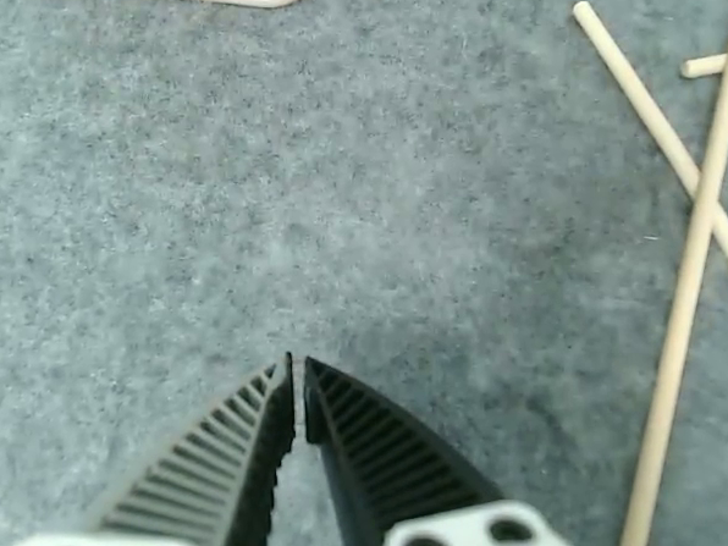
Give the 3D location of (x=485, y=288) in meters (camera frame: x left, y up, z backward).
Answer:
(-0.038, -0.005, -0.174)

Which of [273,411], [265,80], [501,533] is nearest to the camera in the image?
[501,533]

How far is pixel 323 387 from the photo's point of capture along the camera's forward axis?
0.116m

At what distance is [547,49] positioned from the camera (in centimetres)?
19.6

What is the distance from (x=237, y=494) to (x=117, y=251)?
124 millimetres

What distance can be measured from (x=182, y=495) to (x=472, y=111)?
0.154m

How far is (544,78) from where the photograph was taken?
19.3 cm

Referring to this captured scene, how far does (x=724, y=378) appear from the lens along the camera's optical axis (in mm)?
164

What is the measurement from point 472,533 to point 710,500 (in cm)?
12.2

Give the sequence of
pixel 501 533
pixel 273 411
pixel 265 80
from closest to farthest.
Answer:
pixel 501 533 → pixel 273 411 → pixel 265 80

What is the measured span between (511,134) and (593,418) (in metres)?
0.094

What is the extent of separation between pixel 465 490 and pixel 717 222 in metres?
0.139

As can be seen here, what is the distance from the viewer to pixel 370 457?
9.4cm

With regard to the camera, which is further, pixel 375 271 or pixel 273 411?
pixel 375 271

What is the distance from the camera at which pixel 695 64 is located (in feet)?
0.620

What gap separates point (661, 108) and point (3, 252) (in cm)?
22.7

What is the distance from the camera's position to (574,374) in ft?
0.546

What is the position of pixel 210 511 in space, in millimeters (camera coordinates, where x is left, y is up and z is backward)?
(22, -35, -80)

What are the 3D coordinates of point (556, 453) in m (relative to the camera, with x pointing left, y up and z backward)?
(-0.056, -0.052, -0.161)

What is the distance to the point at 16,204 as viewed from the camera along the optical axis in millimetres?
188

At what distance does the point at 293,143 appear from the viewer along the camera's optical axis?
19.0 cm

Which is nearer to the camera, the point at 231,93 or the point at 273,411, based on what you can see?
the point at 273,411

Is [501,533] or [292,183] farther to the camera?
[292,183]
